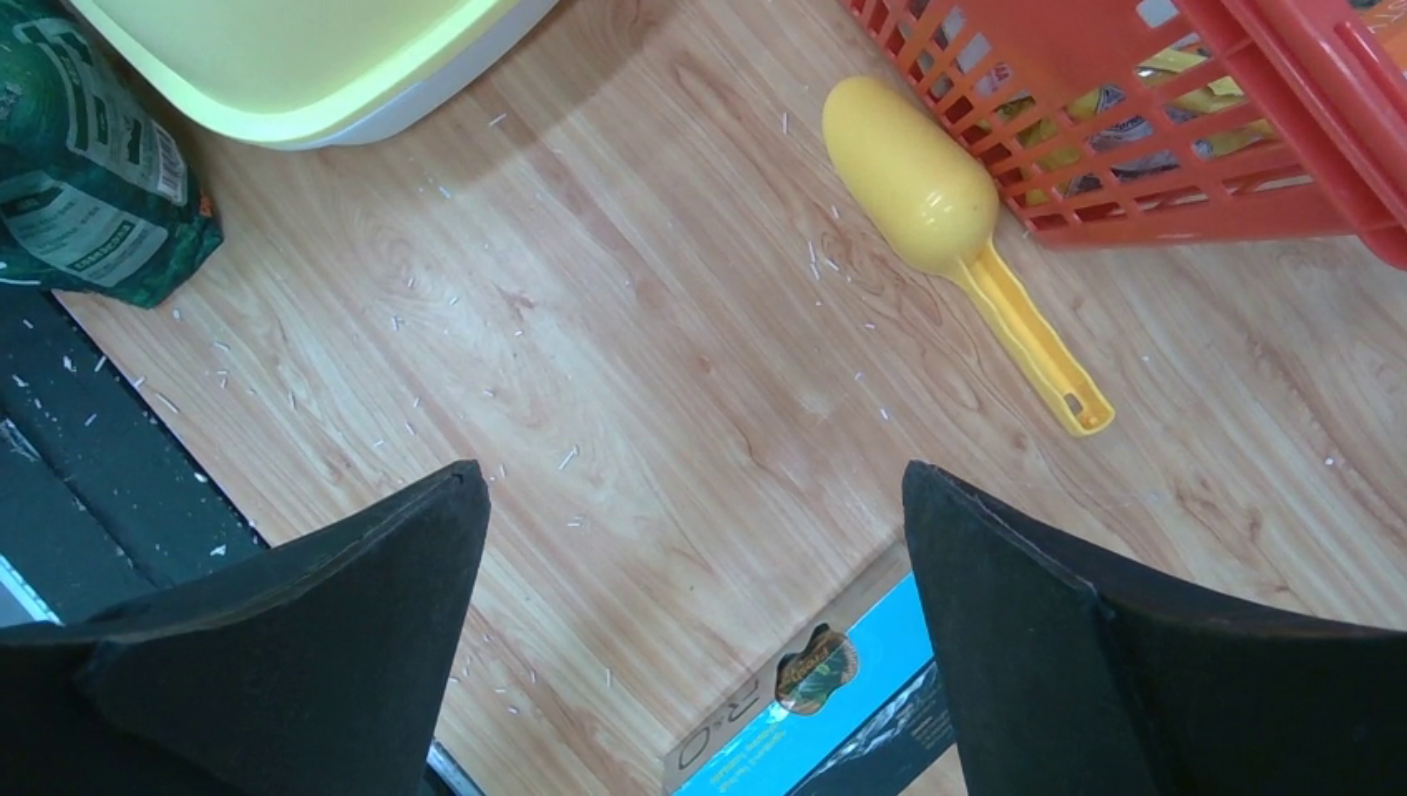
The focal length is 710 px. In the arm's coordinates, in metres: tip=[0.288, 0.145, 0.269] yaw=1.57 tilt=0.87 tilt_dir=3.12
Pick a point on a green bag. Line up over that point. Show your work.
Green bag: pixel (110, 231)
Spot straight below the gripper: (683, 423)
Offset right in the picture ≈ -0.279 m
Offset up in the picture ≈ 0.099 m
Picture right, in the arm's axes = (cos(yaw), sin(yaw)) = (cos(1.57), sin(1.57)) = (0.001, 1.000)
Picture up, in the arm's axes = (-sin(yaw), cos(yaw)) = (-1.000, 0.001)
Move = offset right × picture right + offset up × picture up = -0.279 × (0.001, 1.000) + 0.099 × (-1.000, 0.001) = (-0.099, -0.279) m
Target = tip + move = (0.288, 0.145) + (-0.099, -0.279) = (0.189, -0.134) m
Length of the move = √((-0.099)² + (-0.279)²) = 0.296 m
Lined up before the move (within 0.02 m)? 0.296 ≥ 0.02, so no
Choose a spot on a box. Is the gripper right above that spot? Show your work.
Box: pixel (833, 725)
Spot straight below the gripper: (683, 423)
Offset right in the picture ≈ 0.076 m
Offset up in the picture ≈ -0.152 m
Picture right, in the arm's axes = (cos(yaw), sin(yaw)) = (cos(1.57), sin(1.57)) = (0.001, 1.000)
Picture up, in the arm's axes = (-sin(yaw), cos(yaw)) = (-1.000, 0.001)
Move = offset right × picture right + offset up × picture up = 0.076 × (0.001, 1.000) + (-0.152) × (-1.000, 0.001) = (0.152, 0.076) m
Target = tip + move = (0.288, 0.145) + (0.152, 0.076) = (0.440, 0.221) m
Length of the move = √(0.152² + 0.076²) = 0.170 m
Lined up (within 0.02 m)? 0.170 ≥ 0.02, so no
